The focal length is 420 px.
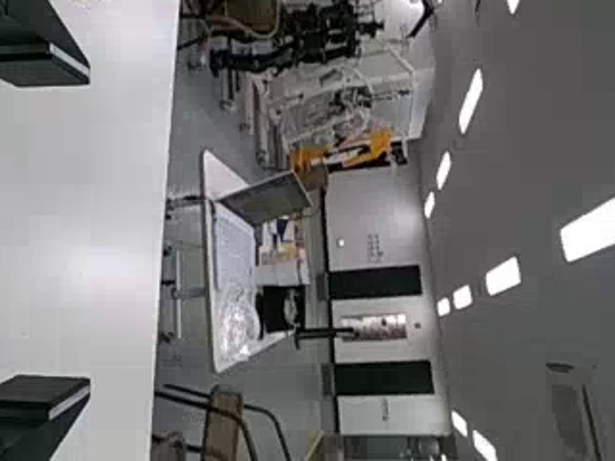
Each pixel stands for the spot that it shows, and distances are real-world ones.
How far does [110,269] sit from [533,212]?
4421 mm

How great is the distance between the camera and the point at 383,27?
10.189 ft

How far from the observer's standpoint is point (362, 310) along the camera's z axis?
385.01 inches

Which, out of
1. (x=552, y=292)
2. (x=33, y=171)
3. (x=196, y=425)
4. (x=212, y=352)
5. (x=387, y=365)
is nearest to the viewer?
(x=33, y=171)

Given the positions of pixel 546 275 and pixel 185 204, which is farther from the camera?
pixel 546 275

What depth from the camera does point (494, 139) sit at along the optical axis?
16.657 ft

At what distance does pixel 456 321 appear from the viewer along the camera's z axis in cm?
795.7

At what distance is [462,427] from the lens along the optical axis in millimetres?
8228

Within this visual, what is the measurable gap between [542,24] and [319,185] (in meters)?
2.558

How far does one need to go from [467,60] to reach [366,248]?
16.220 feet

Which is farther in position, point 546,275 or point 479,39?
point 479,39

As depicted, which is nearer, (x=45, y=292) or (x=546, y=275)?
(x=45, y=292)

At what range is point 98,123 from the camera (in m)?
0.495

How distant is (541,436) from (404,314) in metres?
5.294

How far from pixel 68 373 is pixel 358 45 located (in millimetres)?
3299

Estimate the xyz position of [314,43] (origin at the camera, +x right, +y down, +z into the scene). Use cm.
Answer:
(4.9, -144.5, 320.3)

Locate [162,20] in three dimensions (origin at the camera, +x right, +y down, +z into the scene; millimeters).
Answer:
(-244, -355, 686)

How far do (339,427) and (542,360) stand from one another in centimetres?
638.9

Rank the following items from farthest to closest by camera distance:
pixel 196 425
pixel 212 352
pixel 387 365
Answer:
1. pixel 387 365
2. pixel 196 425
3. pixel 212 352

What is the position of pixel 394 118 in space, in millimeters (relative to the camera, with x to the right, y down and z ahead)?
(1567, -2030, 7584)

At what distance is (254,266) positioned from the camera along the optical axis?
1.476 m

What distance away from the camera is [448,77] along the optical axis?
695.2 centimetres

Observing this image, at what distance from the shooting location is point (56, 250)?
1.332 ft
